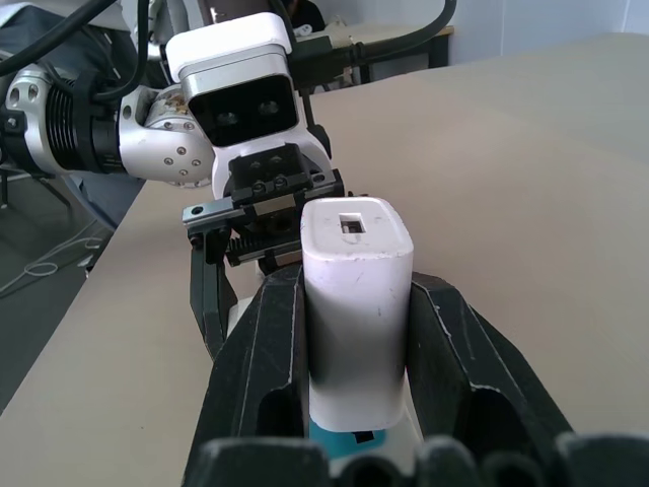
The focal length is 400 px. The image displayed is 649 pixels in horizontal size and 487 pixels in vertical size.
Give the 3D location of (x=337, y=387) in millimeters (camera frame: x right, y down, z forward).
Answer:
(4, 32, 89)

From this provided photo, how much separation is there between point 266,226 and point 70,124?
154 mm

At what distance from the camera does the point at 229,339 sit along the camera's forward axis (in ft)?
0.216

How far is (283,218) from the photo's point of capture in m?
0.187

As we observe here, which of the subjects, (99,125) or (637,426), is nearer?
(637,426)

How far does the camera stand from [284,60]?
0.157 m

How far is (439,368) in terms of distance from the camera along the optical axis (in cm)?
6.7

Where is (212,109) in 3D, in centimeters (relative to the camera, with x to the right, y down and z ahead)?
(-4.2, -5.3, 15.8)

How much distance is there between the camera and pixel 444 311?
0.071 m

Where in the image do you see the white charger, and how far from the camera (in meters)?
(357,305), 0.079 meters

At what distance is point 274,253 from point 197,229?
38 mm

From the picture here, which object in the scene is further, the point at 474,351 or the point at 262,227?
the point at 262,227

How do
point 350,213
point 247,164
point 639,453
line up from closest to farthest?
point 639,453 < point 350,213 < point 247,164

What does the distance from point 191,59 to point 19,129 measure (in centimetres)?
16.0

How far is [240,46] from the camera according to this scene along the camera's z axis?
0.150 meters

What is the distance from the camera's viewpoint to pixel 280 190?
175mm

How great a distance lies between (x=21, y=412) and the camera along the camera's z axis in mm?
188

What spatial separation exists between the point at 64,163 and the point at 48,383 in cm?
13.5
